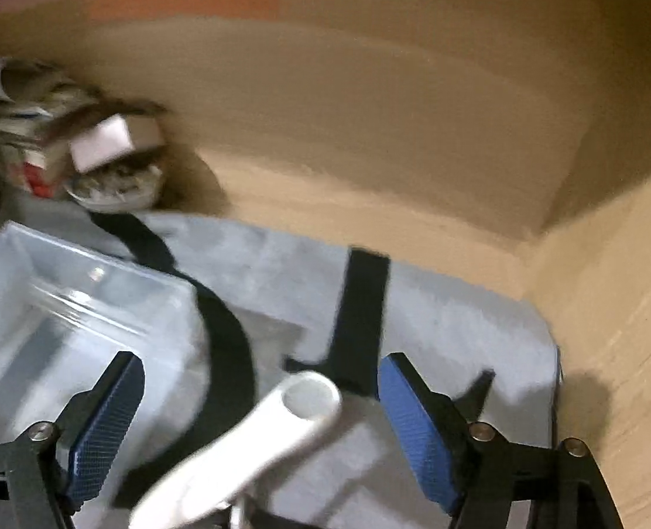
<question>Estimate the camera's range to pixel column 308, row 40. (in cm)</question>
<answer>Depth: 27.6 cm.</answer>
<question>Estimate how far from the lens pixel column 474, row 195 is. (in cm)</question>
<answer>It's roughly 35.2 cm from the lens.</answer>
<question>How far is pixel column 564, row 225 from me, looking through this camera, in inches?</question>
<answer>Looks like 12.3 in.</answer>
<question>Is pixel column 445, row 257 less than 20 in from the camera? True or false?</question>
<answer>true</answer>
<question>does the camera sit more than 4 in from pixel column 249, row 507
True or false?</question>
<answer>true</answer>
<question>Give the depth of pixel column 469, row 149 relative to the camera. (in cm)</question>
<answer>Depth: 32.2 cm.</answer>
